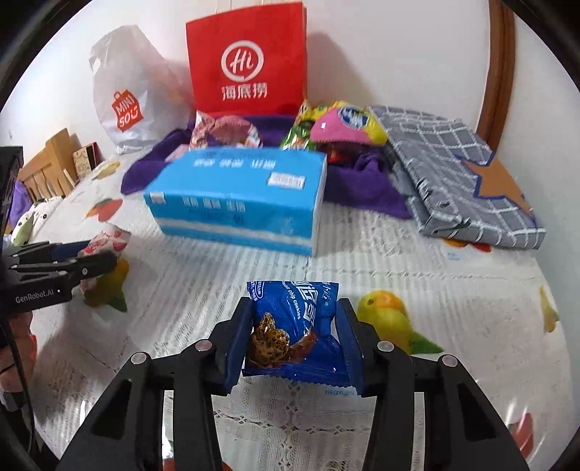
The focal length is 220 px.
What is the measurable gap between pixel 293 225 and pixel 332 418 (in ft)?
0.426

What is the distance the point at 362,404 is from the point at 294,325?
2.72 inches

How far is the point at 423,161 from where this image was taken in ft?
0.750

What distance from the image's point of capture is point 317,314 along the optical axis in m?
0.106

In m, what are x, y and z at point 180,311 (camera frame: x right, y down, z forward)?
(-0.086, 0.048, 0.147)

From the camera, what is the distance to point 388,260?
0.182 meters

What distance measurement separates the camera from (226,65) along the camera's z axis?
30.1cm

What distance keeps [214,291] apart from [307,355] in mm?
95

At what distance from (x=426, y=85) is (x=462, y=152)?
0.692ft

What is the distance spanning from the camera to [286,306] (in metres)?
0.106

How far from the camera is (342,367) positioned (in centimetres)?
9.2

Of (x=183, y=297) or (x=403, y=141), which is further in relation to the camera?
(x=403, y=141)

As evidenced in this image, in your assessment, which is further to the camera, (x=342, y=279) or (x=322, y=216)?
(x=322, y=216)

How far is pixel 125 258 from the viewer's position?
0.591 ft

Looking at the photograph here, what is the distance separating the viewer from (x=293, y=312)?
0.104 m

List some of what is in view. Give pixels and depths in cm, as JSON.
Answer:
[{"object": "blue cookie packet", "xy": [294, 326], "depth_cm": 10.1}]

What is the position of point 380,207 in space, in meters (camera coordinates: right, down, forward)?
(0.091, -0.041, 0.224)

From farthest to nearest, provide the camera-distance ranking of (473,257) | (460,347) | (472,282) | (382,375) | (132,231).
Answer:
1. (132,231)
2. (473,257)
3. (472,282)
4. (460,347)
5. (382,375)
